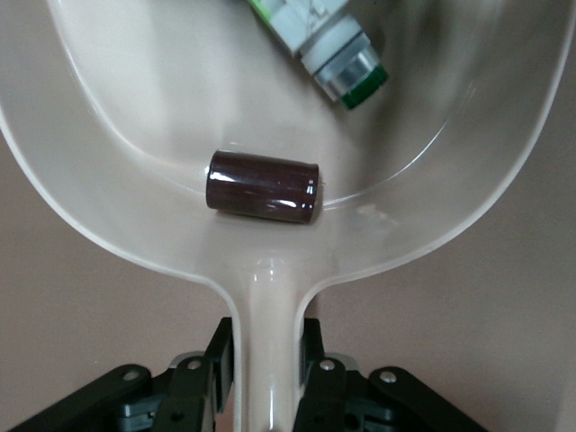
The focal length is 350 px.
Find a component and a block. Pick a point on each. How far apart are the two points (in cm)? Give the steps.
Component: pixel (328, 45), depth ≈ 15.5 cm
Block: pixel (262, 185), depth ≈ 16.2 cm
Difference in the image plane ≈ 6.9 cm
Depth difference = 16.2 - 15.5 = 0.7 cm
Distance = √(difference in the image plane² + depth difference²) = √(6.9² + 0.7²) = 6.9 cm
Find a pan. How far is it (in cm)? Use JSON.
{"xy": [135, 107], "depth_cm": 17.1}
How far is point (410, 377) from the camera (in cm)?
11.0
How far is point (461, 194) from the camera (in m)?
0.14
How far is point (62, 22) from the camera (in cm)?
15.9
